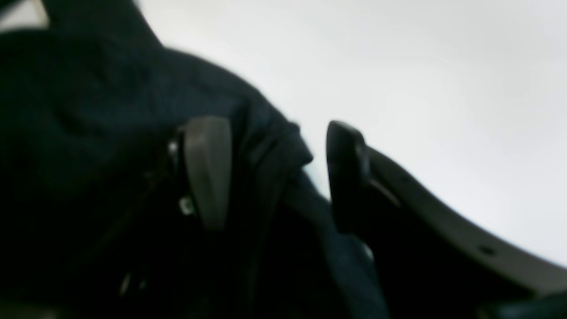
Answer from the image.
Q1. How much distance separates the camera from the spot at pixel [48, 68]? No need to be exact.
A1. The spot at pixel [48, 68] appears at a camera distance of 0.14 metres.

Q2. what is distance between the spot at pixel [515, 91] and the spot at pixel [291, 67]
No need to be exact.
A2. The distance of the spot at pixel [515, 91] from the spot at pixel [291, 67] is about 0.14 metres.

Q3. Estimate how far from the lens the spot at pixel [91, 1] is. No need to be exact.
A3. The depth of the spot at pixel [91, 1] is 0.15 metres.

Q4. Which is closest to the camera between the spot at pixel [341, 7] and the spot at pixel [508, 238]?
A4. Weighing the spot at pixel [341, 7] against the spot at pixel [508, 238] for camera distance, the nearer is the spot at pixel [508, 238].

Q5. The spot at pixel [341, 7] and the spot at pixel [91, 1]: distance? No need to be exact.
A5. The spot at pixel [341, 7] and the spot at pixel [91, 1] sit about 0.15 metres from each other.

